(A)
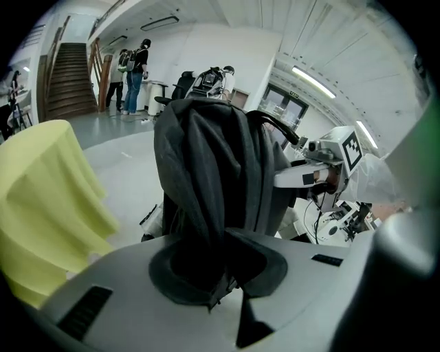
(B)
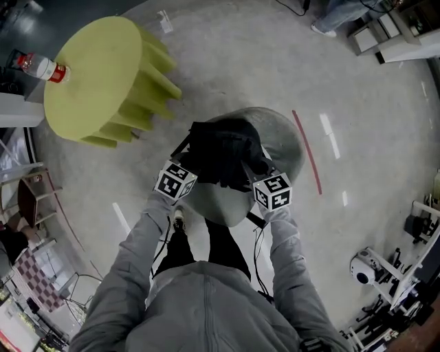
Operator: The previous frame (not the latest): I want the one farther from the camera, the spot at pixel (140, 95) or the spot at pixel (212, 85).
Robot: I'd go with the spot at pixel (140, 95).
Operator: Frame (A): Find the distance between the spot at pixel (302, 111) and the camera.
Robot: Approximately 3.06 m.
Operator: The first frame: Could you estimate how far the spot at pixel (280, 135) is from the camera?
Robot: Roughly 3.77 m.
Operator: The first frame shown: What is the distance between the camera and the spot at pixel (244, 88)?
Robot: 1.56 m or so.
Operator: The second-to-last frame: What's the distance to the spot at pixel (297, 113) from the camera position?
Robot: Around 3.16 m.
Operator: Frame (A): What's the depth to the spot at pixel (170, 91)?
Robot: Looks like 1.96 m.
